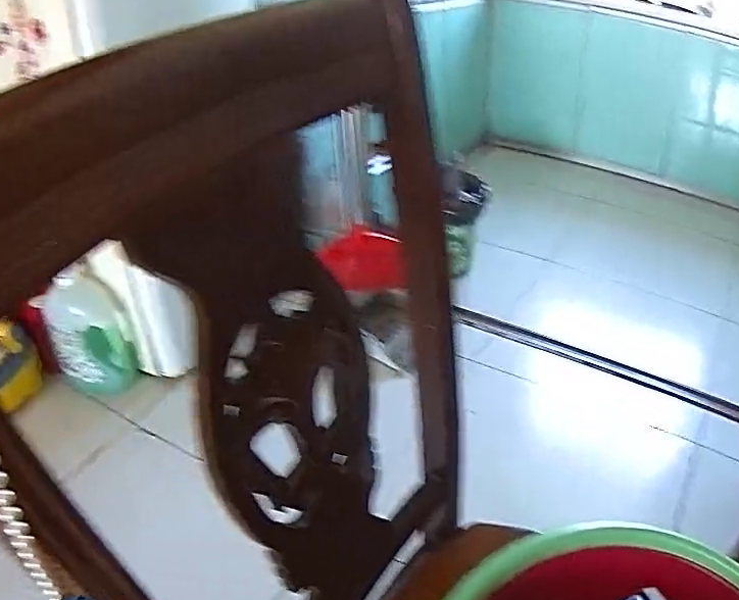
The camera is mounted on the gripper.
Query: By how much does the camera's distance to pixel (309, 93) exceed its distance to pixel (224, 70)? Tell me briefly.
Result: Pixel (309, 93) is farther by 62 mm.
Query: So how far away from us is pixel (62, 558) in this picture? Tell me briefly.
Result: Approximately 216 mm.
Query: Depth estimate for pixel (96, 450), please. Tell me briefly.
Result: The camera is 1321 mm from pixel (96, 450).
Query: How far is pixel (680, 252) from me, looking through this camera? Tell me briefly.
Result: 2023 mm, roughly.
